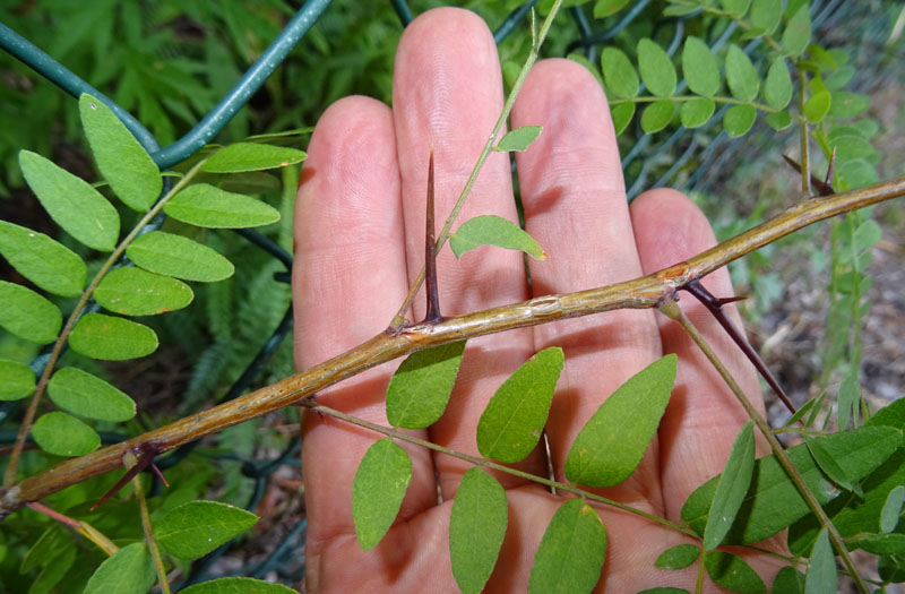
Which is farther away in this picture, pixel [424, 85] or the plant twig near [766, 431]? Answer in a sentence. Out of pixel [424, 85] and the plant twig near [766, 431], the one further from the camera is pixel [424, 85].
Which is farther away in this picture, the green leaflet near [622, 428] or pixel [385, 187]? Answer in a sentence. Out of the green leaflet near [622, 428] and pixel [385, 187], the one further from the camera is pixel [385, 187].
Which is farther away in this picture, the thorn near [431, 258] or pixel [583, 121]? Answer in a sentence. Out of the thorn near [431, 258] and pixel [583, 121], the one further from the camera is pixel [583, 121].
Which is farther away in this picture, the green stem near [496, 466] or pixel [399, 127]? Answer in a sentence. Out of the green stem near [496, 466] and pixel [399, 127], the one further from the camera is pixel [399, 127].
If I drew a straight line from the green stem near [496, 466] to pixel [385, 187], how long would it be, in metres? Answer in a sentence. A straight line from the green stem near [496, 466] to pixel [385, 187] would be 0.071 m long.
